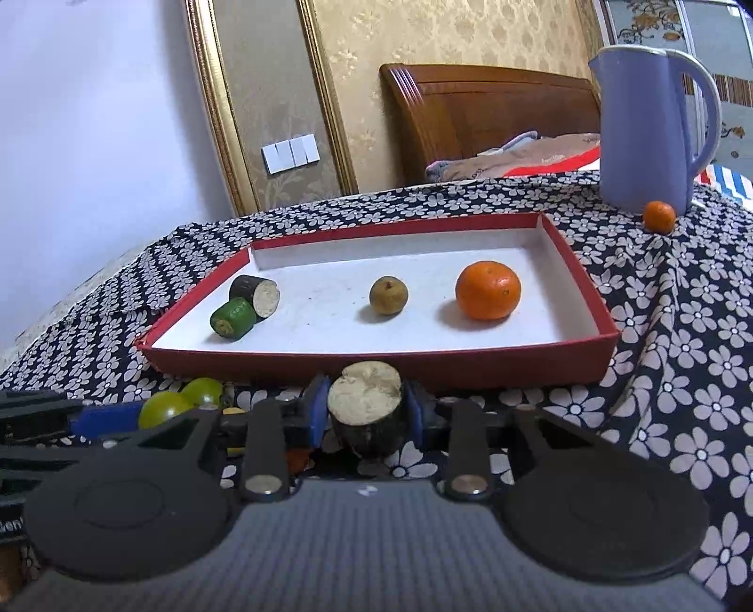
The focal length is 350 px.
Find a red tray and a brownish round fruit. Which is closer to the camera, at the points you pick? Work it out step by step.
Red tray: pixel (607, 349), depth ≈ 14.6 cm
Brownish round fruit: pixel (388, 295), depth ≈ 24.7 cm
Compare the depths: 14.6 < 24.7
Closer to the camera: red tray
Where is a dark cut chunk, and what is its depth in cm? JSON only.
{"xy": [257, 292], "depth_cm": 28.2}
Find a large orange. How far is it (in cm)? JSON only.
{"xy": [488, 291], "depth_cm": 21.6}
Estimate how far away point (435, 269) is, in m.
0.308
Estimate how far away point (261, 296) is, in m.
0.286
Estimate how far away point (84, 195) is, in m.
0.764
